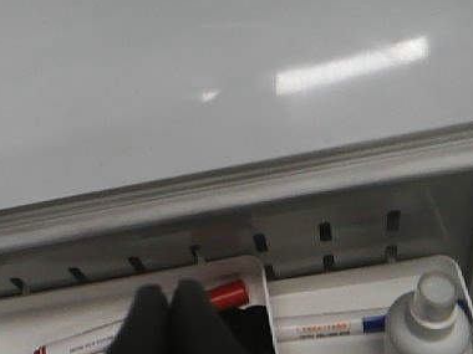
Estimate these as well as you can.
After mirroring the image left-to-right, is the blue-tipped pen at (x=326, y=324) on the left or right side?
left

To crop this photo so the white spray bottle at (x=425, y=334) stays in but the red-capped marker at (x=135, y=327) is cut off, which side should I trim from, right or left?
left

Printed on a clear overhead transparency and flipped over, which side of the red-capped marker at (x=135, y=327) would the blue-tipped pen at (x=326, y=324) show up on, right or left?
left

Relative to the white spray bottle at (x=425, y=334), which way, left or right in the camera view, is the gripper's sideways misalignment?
left

